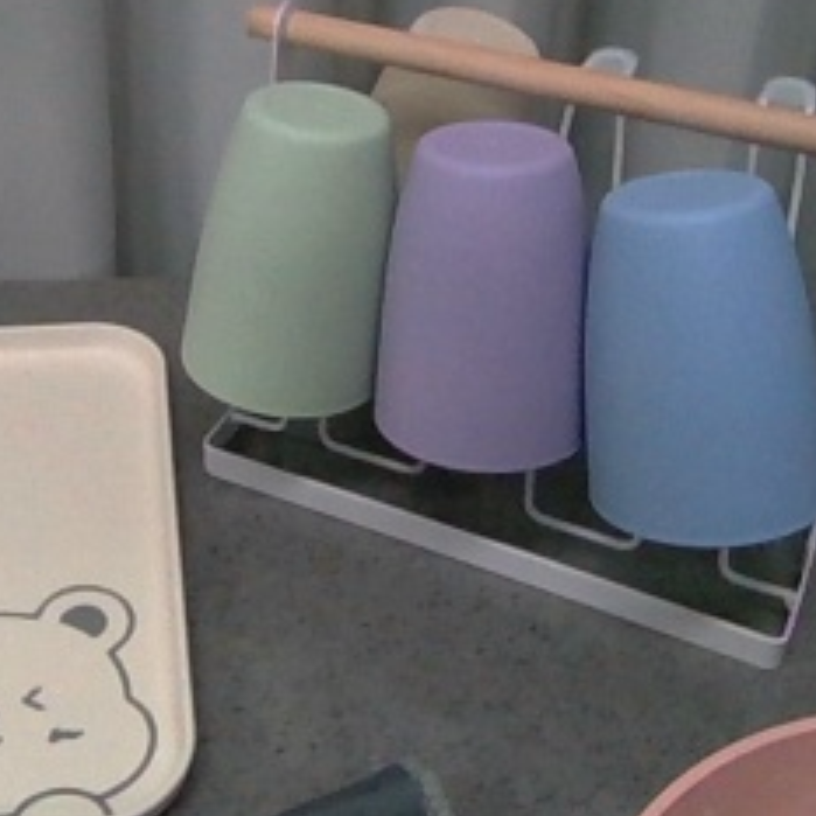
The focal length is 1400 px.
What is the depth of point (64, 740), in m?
0.443
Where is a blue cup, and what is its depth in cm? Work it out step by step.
Pixel: (709, 425)
Edge pixels: (695, 174), (714, 544)
Size in the image = sqrt((714 - 695)**2 + (544 - 174)**2) = 370 px
Physical size ~ 11.6 cm
Depth = focal length * physical size / size in the image = 1400 * 11.6 / 370 = 43.9 cm
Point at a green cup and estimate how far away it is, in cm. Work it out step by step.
Pixel: (288, 271)
Edge pixels: (271, 416), (310, 82)
Size in the image = sqrt((310 - 271)**2 + (416 - 82)**2) = 336 px
Physical size ~ 12.1 cm
Depth = focal length * physical size / size in the image = 1400 * 12.1 / 336 = 50.4 cm
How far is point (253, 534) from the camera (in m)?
0.536
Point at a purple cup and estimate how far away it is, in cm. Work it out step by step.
Pixel: (492, 218)
Edge pixels: (476, 471), (485, 121)
Size in the image = sqrt((485 - 476)**2 + (471 - 121)**2) = 350 px
Physical size ~ 11.7 cm
Depth = focal length * physical size / size in the image = 1400 * 11.7 / 350 = 46.8 cm
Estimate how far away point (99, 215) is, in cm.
69.6
